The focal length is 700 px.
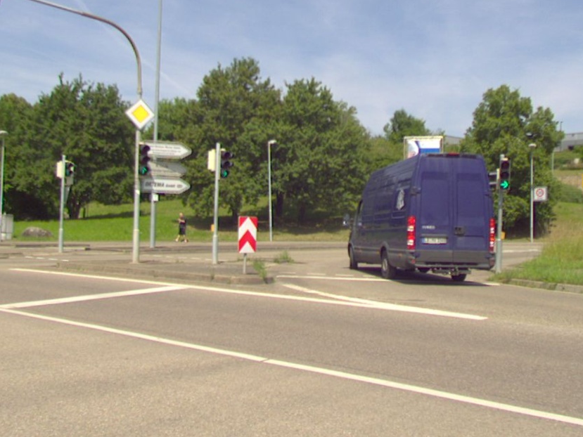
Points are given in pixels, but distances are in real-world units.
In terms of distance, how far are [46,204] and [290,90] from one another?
31.0 metres

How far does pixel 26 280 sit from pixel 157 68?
15582mm

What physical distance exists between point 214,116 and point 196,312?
4226 cm

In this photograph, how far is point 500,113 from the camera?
4955cm

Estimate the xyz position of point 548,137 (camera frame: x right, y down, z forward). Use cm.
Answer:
(1801, -553, 4904)

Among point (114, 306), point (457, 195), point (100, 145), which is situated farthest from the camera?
point (100, 145)

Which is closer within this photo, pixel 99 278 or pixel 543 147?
pixel 99 278

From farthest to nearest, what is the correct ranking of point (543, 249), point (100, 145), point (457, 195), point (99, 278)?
1. point (100, 145)
2. point (543, 249)
3. point (99, 278)
4. point (457, 195)

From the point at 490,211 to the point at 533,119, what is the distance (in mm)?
37409

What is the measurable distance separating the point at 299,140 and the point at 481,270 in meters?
36.5

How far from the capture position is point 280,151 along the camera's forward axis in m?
49.7

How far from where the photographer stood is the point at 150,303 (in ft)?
37.9

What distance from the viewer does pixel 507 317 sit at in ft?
32.3

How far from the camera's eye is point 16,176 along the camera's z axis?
200 ft

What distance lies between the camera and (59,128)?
59212 millimetres

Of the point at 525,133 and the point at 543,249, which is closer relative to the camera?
the point at 543,249

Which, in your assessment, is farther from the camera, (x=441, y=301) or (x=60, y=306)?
(x=441, y=301)

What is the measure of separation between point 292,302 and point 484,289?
4.93m

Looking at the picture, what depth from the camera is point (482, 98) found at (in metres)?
51.0

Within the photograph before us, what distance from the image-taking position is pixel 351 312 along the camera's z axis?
410 inches

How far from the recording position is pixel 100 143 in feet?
199

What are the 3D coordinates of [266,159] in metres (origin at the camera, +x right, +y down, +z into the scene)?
(-1.97, -4.61, 56.72)

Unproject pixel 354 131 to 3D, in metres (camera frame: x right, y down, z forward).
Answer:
(4.57, -6.14, 50.48)
